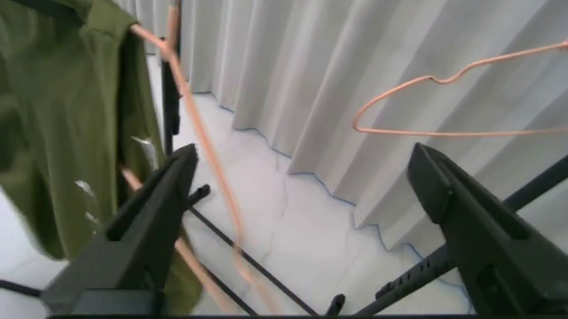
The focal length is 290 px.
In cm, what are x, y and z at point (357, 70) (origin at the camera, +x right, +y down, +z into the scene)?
(29.0, -34.0, 109.5)

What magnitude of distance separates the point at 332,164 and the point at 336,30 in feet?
1.99

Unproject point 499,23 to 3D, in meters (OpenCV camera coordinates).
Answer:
(0.586, -0.366, 0.760)

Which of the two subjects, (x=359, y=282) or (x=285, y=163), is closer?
(x=359, y=282)

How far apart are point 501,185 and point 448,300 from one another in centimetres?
60.0

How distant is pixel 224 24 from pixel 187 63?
0.35 metres

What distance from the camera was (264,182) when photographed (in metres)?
1.42

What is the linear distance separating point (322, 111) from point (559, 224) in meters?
0.89

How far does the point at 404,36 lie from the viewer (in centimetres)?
93.3

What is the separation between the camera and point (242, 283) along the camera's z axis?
1061 millimetres

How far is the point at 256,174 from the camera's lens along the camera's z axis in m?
1.44

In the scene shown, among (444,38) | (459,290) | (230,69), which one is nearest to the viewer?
(444,38)

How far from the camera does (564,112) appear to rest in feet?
2.48

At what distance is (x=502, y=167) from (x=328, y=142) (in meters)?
0.67

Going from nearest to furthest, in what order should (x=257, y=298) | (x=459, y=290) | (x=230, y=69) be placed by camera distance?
(x=257, y=298)
(x=459, y=290)
(x=230, y=69)

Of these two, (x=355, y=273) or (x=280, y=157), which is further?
(x=280, y=157)

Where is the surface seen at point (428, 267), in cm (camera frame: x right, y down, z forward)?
(27.6, 20.2, 53.5)

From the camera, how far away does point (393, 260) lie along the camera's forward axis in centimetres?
128.8

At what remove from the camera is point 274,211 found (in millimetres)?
1315

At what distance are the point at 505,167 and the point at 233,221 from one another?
1.00 m

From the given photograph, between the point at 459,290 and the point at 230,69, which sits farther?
the point at 230,69

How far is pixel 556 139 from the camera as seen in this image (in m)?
0.80

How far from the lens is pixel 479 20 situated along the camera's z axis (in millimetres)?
787
